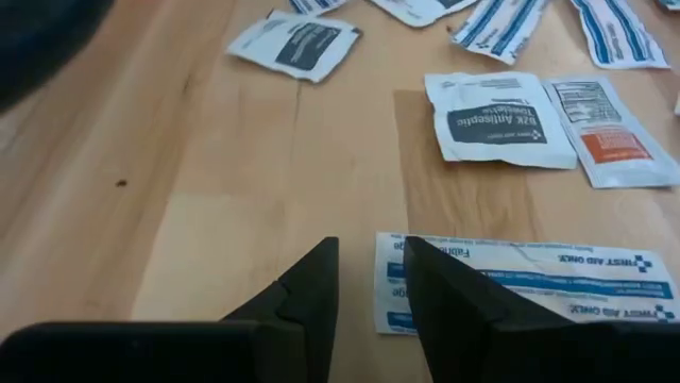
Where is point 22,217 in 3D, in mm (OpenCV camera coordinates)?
(-117, 8, 125)

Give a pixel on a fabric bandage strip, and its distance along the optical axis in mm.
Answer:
(531, 286), 107 mm

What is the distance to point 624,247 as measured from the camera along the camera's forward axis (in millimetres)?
114

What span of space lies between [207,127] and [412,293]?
0.109 m

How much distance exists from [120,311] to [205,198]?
45 millimetres

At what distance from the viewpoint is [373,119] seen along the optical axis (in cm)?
14.8

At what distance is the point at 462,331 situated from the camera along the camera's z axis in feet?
0.219

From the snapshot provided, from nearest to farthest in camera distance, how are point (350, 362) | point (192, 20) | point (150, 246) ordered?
1. point (350, 362)
2. point (150, 246)
3. point (192, 20)

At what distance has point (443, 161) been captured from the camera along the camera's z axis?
0.445 feet

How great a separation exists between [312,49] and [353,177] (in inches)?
3.16

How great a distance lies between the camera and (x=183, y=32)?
7.36 inches

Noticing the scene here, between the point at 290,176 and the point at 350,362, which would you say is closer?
the point at 350,362

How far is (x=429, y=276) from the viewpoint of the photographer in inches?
3.27

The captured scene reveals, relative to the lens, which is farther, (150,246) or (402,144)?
(402,144)

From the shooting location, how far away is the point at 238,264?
113mm

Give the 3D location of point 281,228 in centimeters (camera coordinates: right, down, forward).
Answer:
(-2.1, 1.2, 12.0)

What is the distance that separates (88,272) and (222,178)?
0.054 metres

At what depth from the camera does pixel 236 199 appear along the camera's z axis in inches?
5.02
